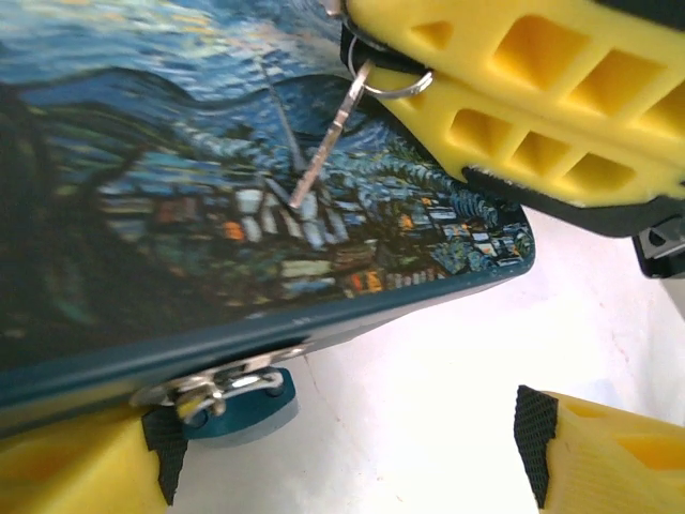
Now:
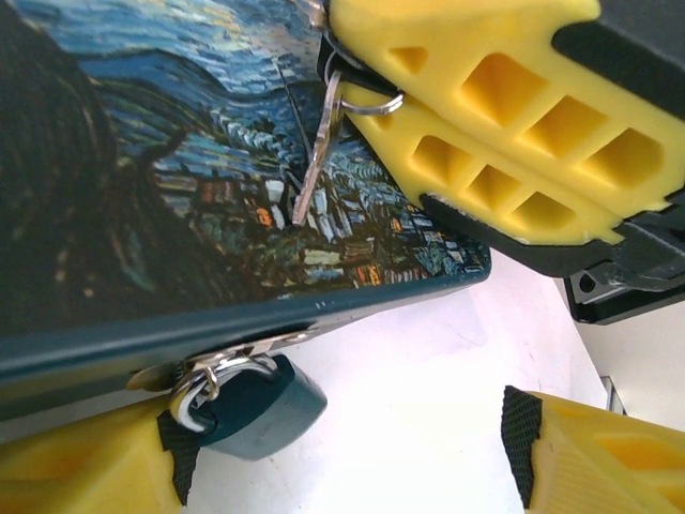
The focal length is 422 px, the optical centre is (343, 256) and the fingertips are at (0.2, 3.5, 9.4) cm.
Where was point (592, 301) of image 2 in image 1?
[662, 256]
